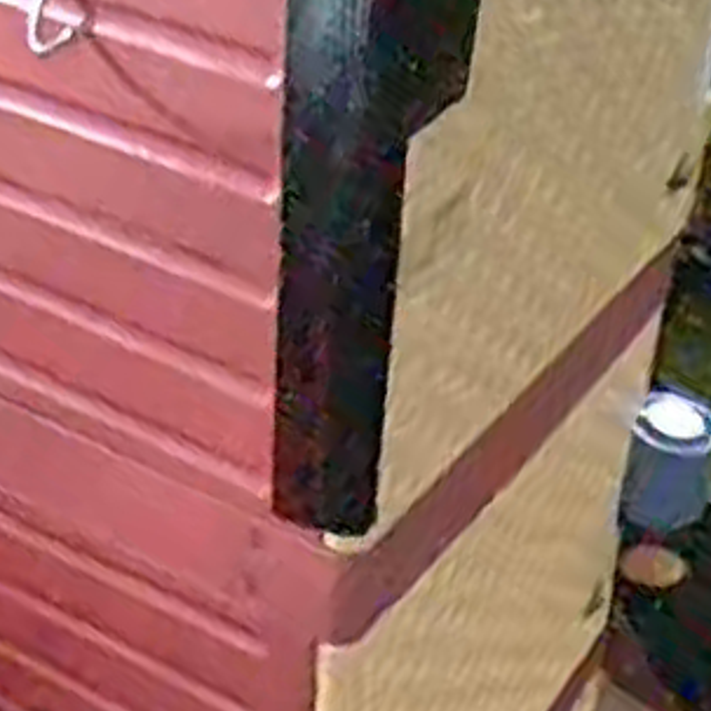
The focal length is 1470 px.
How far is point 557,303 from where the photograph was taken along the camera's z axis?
0.657 meters

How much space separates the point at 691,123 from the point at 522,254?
0.583ft

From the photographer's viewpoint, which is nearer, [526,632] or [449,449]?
[449,449]

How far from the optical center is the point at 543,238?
2.004 ft

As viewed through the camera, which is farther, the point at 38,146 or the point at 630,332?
the point at 38,146

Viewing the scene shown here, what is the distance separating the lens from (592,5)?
1.868 feet

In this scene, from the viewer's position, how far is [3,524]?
88.3 cm

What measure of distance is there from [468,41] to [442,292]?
0.325ft

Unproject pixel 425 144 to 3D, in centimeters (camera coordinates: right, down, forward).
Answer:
(2.3, -7.0, 48.2)

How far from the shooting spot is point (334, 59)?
458mm

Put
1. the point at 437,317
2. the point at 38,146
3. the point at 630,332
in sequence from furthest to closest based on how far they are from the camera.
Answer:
the point at 38,146 → the point at 630,332 → the point at 437,317

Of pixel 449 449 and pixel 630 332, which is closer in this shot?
pixel 449 449

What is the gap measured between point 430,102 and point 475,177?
6.1cm

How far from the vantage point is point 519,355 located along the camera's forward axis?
0.641 m

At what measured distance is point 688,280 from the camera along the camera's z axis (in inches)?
78.01

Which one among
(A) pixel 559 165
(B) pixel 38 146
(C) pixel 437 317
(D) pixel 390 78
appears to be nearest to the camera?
(D) pixel 390 78

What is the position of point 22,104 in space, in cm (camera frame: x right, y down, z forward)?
(-19.3, -14.5, 84.2)

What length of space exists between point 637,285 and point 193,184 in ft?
1.054

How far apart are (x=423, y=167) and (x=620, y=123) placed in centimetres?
18.8

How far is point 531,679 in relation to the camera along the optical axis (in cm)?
80.6

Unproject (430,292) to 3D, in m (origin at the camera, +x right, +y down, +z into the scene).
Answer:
(0.027, -0.023, 0.528)

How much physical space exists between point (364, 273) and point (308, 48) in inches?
3.34

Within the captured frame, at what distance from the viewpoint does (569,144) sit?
601mm
